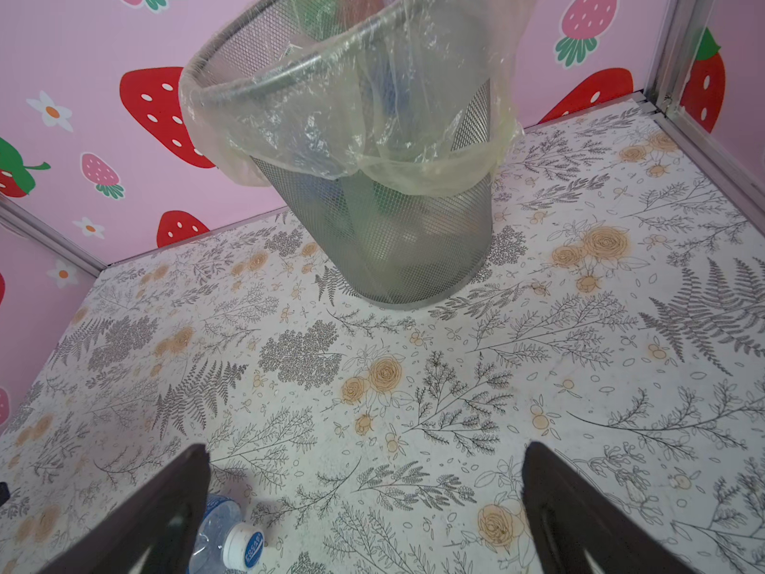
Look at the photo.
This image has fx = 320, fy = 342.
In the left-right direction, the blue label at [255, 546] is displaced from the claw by 10.2 centimetres left.
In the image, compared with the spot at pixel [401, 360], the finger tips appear lower.
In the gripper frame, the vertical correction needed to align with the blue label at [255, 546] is 24.2 centimetres down.
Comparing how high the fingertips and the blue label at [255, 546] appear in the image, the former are higher.
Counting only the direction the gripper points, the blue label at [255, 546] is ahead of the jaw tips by 9.7 centimetres.
